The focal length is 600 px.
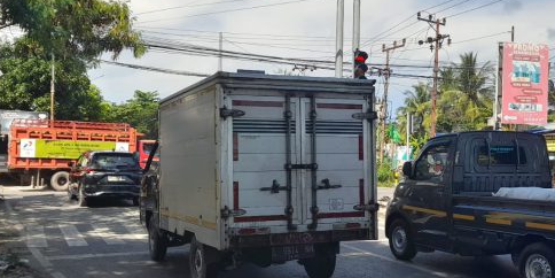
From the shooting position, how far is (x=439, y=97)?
49.1 meters

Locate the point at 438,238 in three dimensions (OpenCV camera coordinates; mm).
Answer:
(2310, 1423, 8630)

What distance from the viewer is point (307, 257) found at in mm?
7009

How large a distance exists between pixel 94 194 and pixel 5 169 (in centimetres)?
1395

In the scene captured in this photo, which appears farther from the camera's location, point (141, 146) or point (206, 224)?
point (141, 146)

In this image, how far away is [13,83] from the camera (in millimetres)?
38634

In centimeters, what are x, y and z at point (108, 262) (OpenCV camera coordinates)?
(-264, 193, 941)

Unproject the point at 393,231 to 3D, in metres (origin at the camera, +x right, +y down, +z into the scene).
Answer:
(1.90, 1.51, 9.85)

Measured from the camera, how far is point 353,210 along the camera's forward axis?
23.8 ft

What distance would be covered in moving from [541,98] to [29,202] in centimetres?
1778

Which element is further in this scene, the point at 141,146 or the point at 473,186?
the point at 141,146

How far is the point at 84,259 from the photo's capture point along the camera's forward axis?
9720 mm

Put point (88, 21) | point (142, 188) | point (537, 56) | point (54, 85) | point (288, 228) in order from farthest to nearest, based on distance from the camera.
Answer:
point (54, 85) > point (537, 56) > point (88, 21) > point (142, 188) > point (288, 228)

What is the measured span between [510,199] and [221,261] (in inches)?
142

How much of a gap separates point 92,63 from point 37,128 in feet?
30.2

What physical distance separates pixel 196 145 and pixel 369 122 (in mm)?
2148

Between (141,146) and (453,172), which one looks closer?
(453,172)

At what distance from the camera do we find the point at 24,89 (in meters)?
38.4

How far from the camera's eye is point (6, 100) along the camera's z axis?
1500 inches

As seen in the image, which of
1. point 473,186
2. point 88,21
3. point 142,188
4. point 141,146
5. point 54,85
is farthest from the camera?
point 54,85

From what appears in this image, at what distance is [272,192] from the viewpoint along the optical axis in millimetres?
6818

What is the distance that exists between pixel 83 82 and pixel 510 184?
120 ft

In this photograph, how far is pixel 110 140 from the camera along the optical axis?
2803 cm
